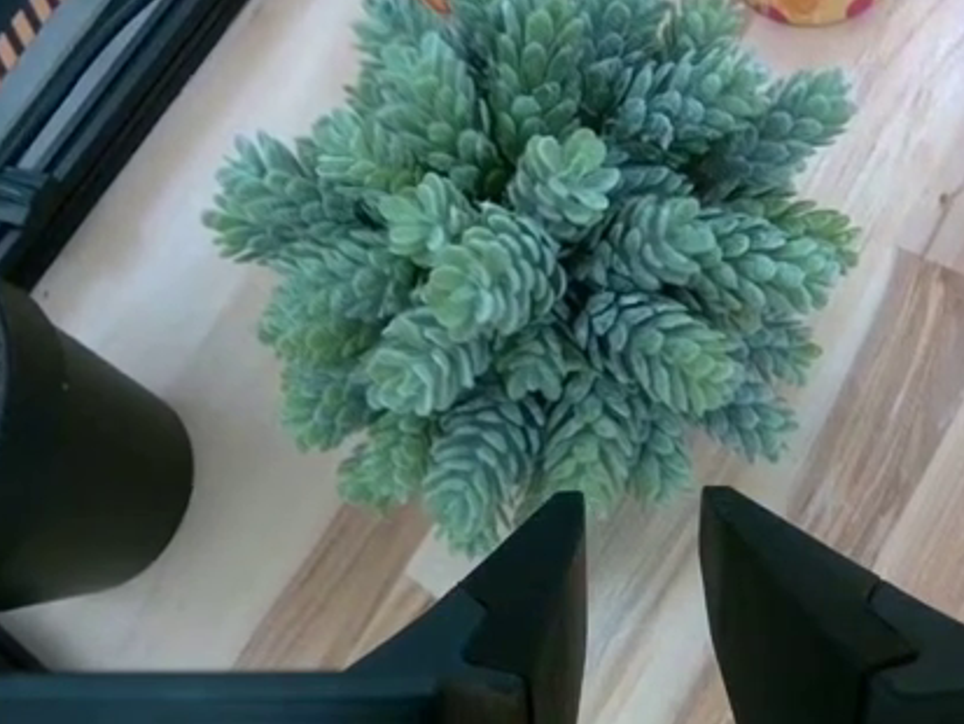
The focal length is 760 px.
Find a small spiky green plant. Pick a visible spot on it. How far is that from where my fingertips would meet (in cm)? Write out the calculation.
Where the fingertips would meet: pixel (639, 524), depth ≈ 11.0 cm
Small spiky green plant: pixel (549, 251), depth ≈ 14.4 cm
Forward = object depth − fingertip depth = 14.4 − 11.0 = 3.4 cm
Right of the fingertips ≈ -1.4 cm
Down from the fingertips ≈ -4.6 cm
Straight-line distance = √(forward² + right² + down²) = √(3.4² + (-1.4)² + (-4.6)²) = 5.9 cm
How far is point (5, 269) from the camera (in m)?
0.327
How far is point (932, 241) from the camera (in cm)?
25.9
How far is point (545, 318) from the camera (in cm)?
15.6
